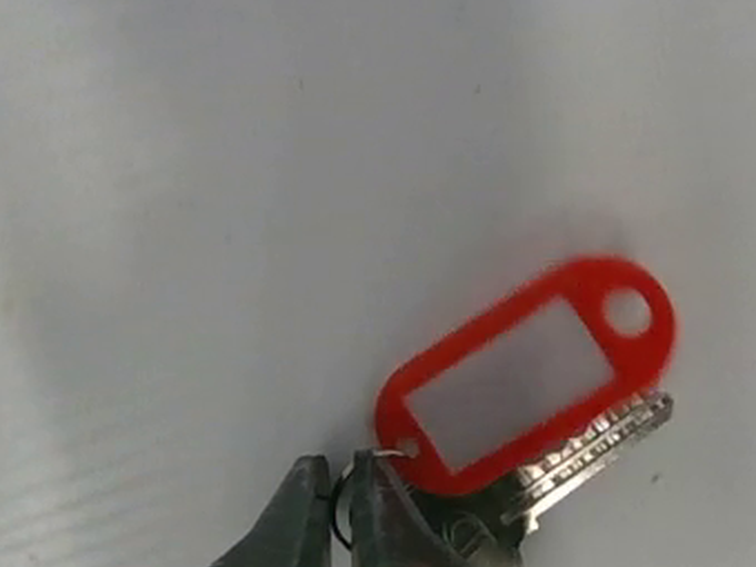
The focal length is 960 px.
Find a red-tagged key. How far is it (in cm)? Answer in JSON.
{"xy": [592, 301], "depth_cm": 14.8}
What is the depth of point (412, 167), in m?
0.142
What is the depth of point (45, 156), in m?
0.138
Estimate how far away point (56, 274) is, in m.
0.142
